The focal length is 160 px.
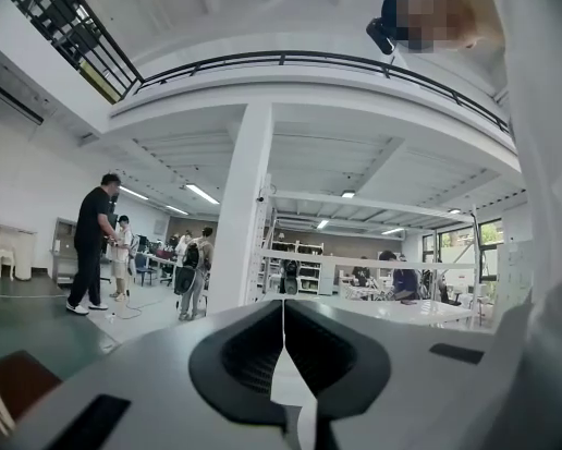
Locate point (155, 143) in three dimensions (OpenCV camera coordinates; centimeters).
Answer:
(-207.6, -134.1, 215.5)

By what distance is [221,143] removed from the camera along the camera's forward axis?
7.216 feet

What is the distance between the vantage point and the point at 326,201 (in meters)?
1.13

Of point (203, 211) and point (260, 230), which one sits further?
point (203, 211)

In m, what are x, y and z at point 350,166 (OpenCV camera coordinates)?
(1.092, -0.927, 2.403)

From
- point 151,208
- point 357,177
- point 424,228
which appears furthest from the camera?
point 151,208

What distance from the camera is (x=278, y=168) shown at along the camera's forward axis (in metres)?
2.76

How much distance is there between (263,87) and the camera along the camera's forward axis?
1228 mm

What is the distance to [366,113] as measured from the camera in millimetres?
1140

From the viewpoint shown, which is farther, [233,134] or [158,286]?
[158,286]

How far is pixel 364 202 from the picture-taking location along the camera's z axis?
1114 millimetres

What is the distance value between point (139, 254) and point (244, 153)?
5.03 meters

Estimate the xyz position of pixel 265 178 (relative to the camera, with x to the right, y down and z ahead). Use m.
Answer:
(-0.116, -0.345, 1.181)

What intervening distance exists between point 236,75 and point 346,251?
4.48 meters

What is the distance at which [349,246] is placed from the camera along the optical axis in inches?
174.23

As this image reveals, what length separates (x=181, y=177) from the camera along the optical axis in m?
3.44

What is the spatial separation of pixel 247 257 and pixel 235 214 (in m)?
0.29

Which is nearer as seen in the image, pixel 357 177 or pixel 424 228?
pixel 424 228

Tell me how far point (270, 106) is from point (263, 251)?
1.17m

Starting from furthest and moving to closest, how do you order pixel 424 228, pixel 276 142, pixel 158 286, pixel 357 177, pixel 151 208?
1. pixel 151 208
2. pixel 158 286
3. pixel 357 177
4. pixel 276 142
5. pixel 424 228

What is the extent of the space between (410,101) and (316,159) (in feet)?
4.76

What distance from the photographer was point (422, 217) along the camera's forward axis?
1.25m

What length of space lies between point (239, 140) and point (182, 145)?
179.4cm
